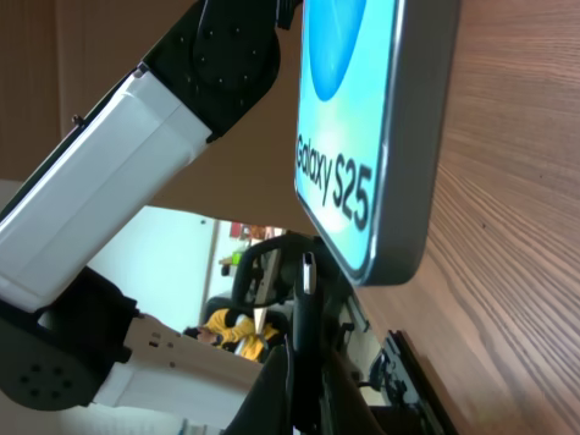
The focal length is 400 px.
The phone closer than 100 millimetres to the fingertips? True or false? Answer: true
